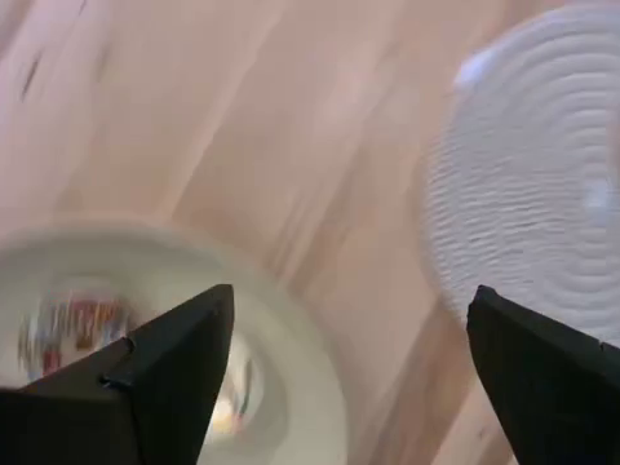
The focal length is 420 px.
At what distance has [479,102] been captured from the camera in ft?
0.654

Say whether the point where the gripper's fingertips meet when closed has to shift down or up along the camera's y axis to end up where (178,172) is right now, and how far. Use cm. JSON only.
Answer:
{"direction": "up", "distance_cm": 4.6}

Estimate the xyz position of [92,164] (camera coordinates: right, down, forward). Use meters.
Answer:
(-0.091, -0.028, 0.177)

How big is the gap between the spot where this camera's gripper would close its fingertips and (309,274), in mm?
87

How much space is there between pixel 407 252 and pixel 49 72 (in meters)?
0.173

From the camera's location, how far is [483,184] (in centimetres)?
20.1

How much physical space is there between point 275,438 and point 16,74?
0.186 metres

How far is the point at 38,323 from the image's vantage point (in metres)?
0.160

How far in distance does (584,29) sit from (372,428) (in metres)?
0.229

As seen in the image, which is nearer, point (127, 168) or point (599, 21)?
point (127, 168)

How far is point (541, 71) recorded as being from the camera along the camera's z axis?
0.204 meters

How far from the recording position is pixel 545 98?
20.5 cm

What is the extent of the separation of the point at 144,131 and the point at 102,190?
0.100ft

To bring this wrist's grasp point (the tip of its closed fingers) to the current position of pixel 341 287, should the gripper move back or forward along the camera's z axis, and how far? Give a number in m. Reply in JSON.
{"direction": "forward", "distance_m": 0.089}

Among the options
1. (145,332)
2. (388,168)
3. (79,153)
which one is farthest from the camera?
(388,168)

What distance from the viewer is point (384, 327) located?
0.203m

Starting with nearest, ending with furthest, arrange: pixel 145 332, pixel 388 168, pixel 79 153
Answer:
pixel 145 332
pixel 79 153
pixel 388 168

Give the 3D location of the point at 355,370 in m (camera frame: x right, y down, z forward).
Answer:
(0.022, 0.067, 0.202)

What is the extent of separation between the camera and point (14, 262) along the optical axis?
0.540 feet

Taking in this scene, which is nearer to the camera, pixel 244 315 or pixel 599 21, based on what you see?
pixel 244 315

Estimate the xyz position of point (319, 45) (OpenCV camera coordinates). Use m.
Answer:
(0.005, -0.084, 0.189)

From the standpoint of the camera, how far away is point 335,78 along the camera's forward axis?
0.628ft

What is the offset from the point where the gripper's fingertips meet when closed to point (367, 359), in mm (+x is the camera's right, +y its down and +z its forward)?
(15, 42, 93)

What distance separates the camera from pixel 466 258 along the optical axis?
0.202 meters

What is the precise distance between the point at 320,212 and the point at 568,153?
0.131 metres

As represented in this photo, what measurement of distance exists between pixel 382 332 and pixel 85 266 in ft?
0.441

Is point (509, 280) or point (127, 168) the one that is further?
point (509, 280)
